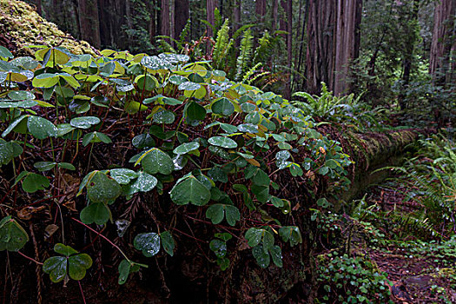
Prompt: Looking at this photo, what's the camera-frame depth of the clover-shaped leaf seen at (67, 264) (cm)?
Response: About 37cm.

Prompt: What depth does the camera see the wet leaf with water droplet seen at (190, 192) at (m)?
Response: Its depth is about 0.38m.

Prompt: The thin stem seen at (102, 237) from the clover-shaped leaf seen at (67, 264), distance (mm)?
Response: Around 50mm.

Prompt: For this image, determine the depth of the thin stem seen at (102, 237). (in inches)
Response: Maybe 16in.

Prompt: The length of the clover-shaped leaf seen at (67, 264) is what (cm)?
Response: It measures roughly 6cm.

